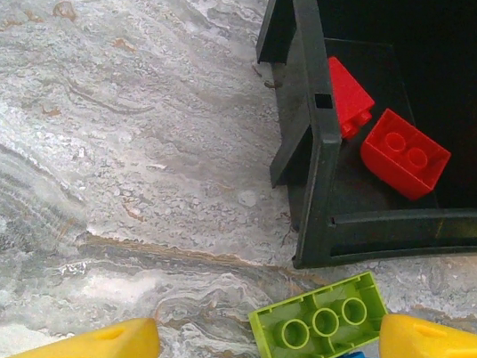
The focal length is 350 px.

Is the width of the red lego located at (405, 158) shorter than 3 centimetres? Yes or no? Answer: No
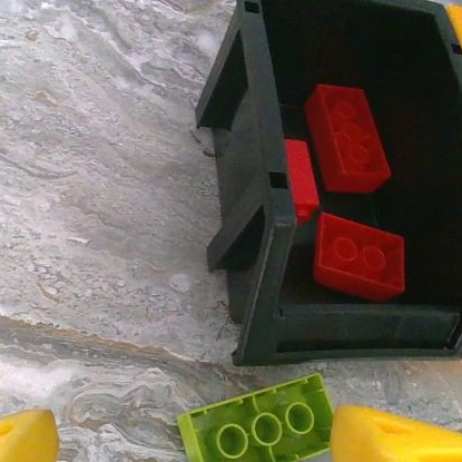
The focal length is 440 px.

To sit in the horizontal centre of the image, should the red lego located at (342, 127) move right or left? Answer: Left
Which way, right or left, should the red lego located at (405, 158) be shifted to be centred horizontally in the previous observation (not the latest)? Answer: Left
